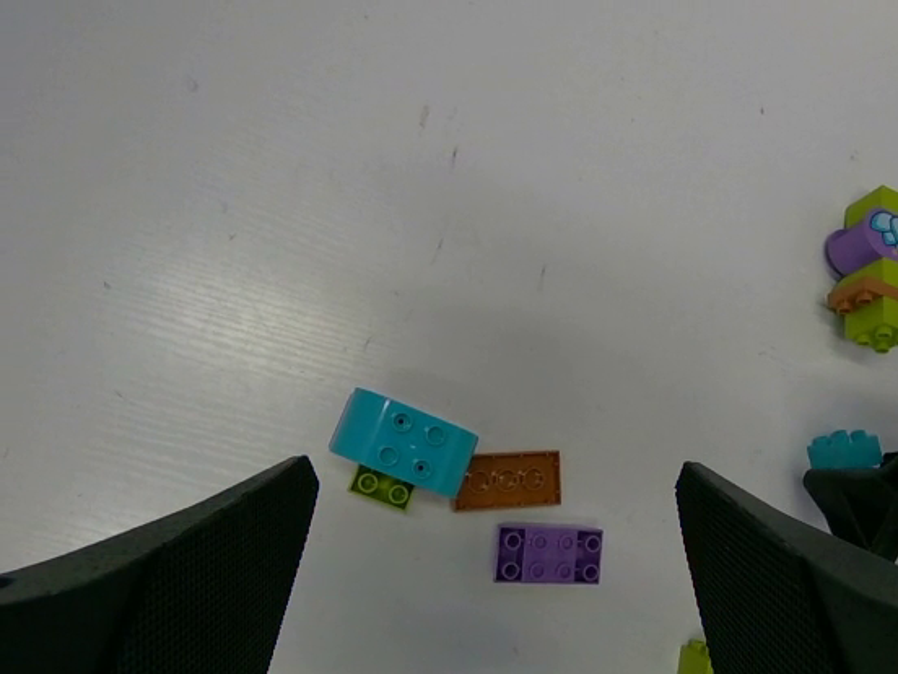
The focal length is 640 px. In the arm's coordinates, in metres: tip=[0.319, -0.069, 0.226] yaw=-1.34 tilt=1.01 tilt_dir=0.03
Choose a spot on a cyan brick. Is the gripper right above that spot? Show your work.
Cyan brick: at (404, 440)
Spot straight below the gripper: (413, 464)
Error right in the picture: about -0.005 m
Error up in the picture: about 0.011 m
Picture right, in the arm's axes = (cos(yaw), sin(yaw)) = (cos(-1.34), sin(-1.34)) = (0.229, -0.973)
Picture up, in the arm's axes = (-sin(yaw), cos(yaw)) = (0.973, 0.229)
Move = error right * picture right + error up * picture up = -0.005 * (0.229, -0.973) + 0.011 * (0.973, 0.229) = (0.010, 0.007) m
Goal = tip + move = (0.319, -0.069) + (0.010, 0.007) = (0.329, -0.062) m
Length of the move = sqrt(0.010^2 + 0.007^2) = 0.012 m
Lined up (within 0.02 m)? 0.012 < 0.02, so yes
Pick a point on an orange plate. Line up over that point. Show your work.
Orange plate: at (506, 481)
Spot straight below the gripper: (413, 464)
Error right in the picture: about 0.064 m
Error up in the picture: about -0.009 m
Picture right, in the arm's axes = (cos(yaw), sin(yaw)) = (cos(-1.34), sin(-1.34)) = (0.229, -0.973)
Picture up, in the arm's axes = (-sin(yaw), cos(yaw)) = (0.973, 0.229)
Move = error right * picture right + error up * picture up = 0.064 * (0.229, -0.973) + (-0.009) * (0.973, 0.229) = (0.006, -0.064) m
Goal = tip + move = (0.319, -0.069) + (0.006, -0.064) = (0.325, -0.133) m
Length of the move = sqrt(0.006^2 + (-0.064)^2) = 0.064 m
Lined up to begin with (within 0.02 m)? 0.064 >= 0.02, so no
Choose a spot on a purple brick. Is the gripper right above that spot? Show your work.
Purple brick: at (549, 554)
Spot straight below the gripper: (413, 464)
Error right in the picture: about 0.086 m
Error up in the picture: about -0.050 m
Picture right, in the arm's axes = (cos(yaw), sin(yaw)) = (cos(-1.34), sin(-1.34)) = (0.229, -0.973)
Picture up, in the arm's axes = (-sin(yaw), cos(yaw)) = (0.973, 0.229)
Move = error right * picture right + error up * picture up = 0.086 * (0.229, -0.973) + (-0.050) * (0.973, 0.229) = (-0.029, -0.095) m
Goal = tip + move = (0.319, -0.069) + (-0.029, -0.095) = (0.290, -0.164) m
Length of the move = sqrt((-0.029)^2 + (-0.095)^2) = 0.099 m
Lined up (within 0.02 m)? 0.099 >= 0.02, so no
